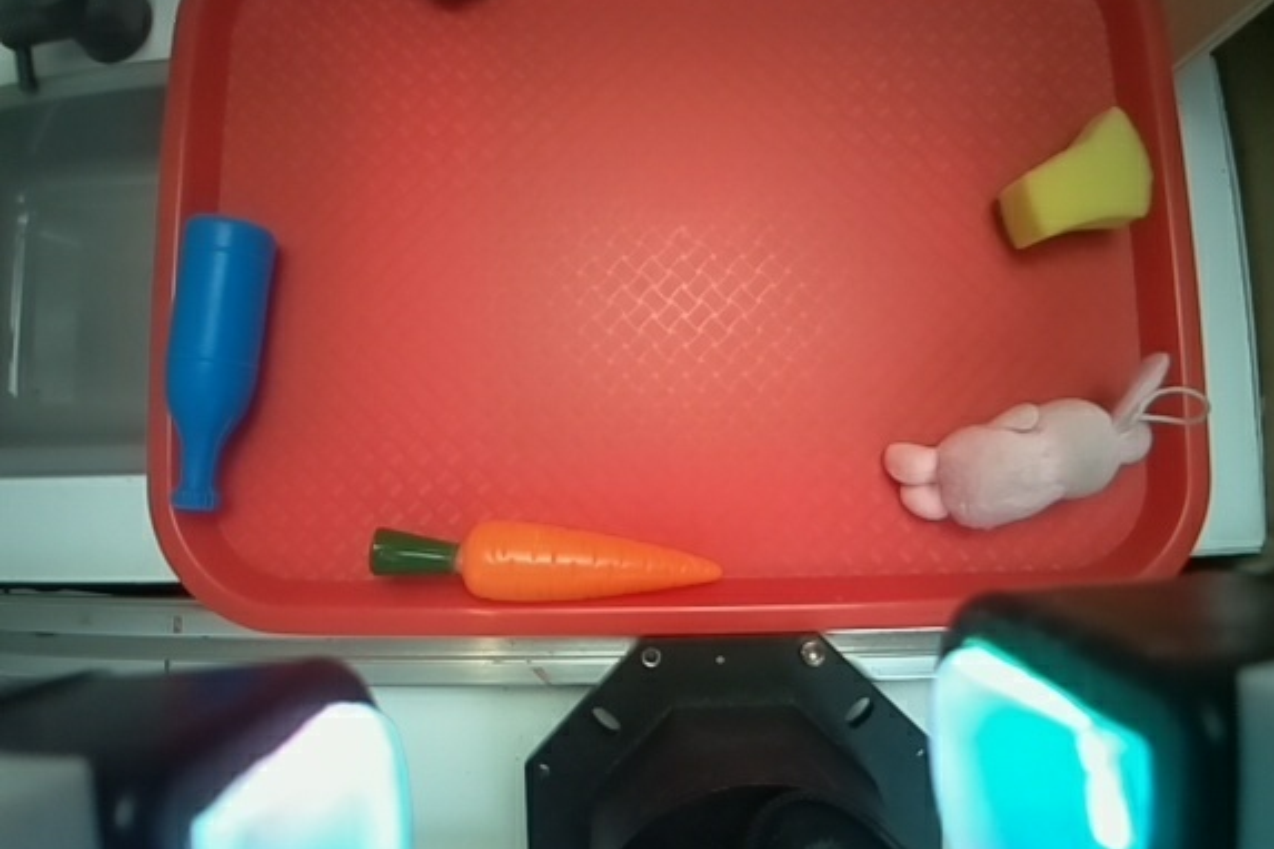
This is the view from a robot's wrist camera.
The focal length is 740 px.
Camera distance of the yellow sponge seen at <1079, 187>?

Around 268 mm.

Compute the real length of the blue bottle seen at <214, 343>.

Around 109 mm.

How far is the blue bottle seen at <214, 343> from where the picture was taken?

Around 258 mm.

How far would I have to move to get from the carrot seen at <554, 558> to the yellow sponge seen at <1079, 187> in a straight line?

Around 239 mm.

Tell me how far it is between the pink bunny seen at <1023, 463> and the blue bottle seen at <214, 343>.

Around 292 mm.

